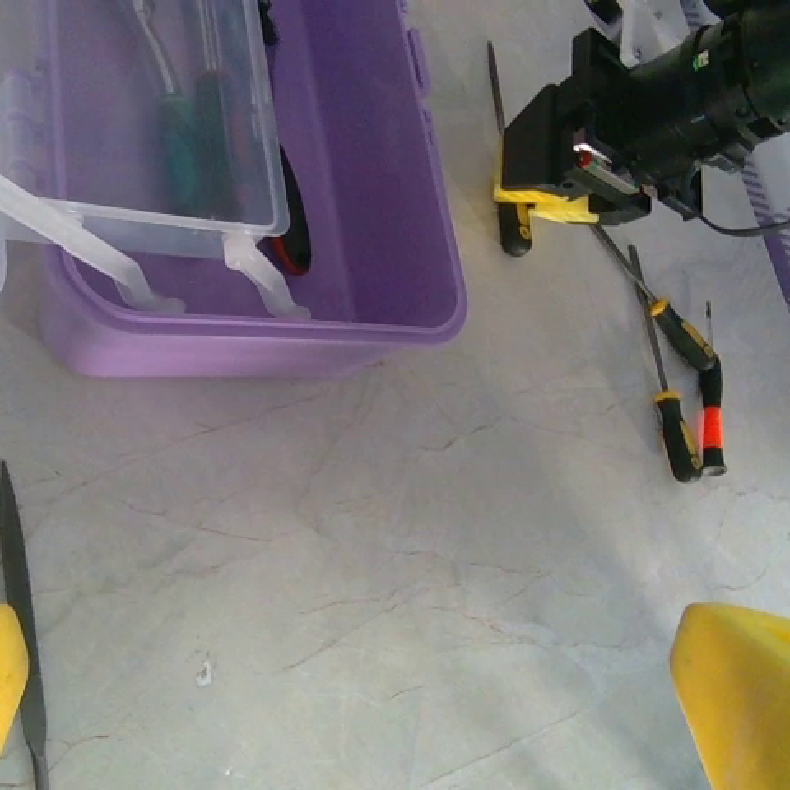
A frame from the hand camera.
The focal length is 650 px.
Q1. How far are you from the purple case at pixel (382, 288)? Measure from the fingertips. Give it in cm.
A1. 21.3

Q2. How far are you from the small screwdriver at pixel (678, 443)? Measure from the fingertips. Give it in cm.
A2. 38.7

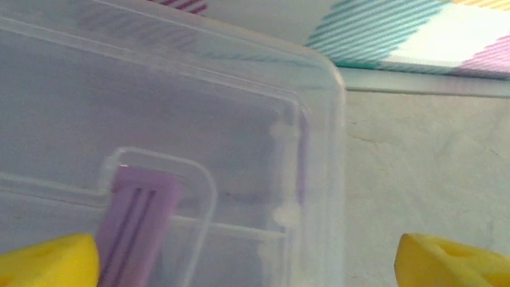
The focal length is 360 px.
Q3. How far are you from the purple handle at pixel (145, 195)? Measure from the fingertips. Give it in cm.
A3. 3.9

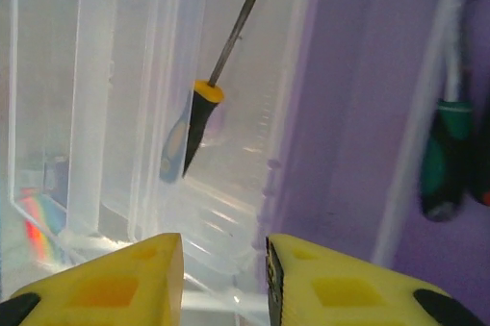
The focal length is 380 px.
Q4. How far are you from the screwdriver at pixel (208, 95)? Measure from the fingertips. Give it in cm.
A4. 10.7

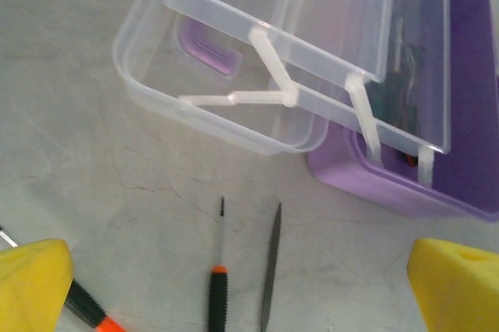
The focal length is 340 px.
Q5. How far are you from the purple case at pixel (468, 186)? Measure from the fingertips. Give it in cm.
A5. 28.3

